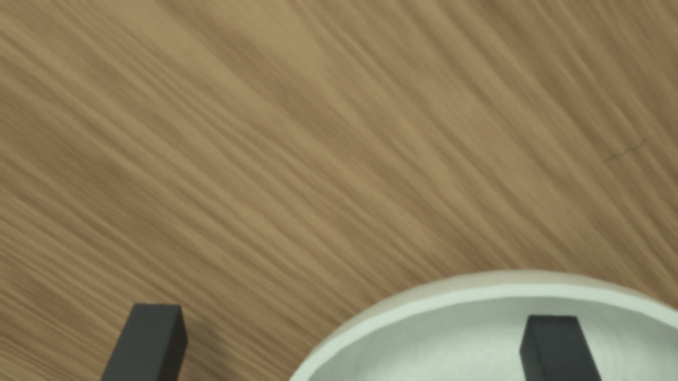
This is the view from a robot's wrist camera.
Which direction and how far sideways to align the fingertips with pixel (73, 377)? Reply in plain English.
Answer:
The left/right displacement of pixel (73, 377) relative to the tool tip is 70 mm left.
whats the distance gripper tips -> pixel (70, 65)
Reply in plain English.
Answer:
Straight-line range from the fingertips to pixel (70, 65): 75 mm.
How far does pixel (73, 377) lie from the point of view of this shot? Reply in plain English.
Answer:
The camera depth at pixel (73, 377) is 165 mm.
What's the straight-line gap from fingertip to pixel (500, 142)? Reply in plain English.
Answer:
From the fingertips, the distance to pixel (500, 142) comes to 49 mm.
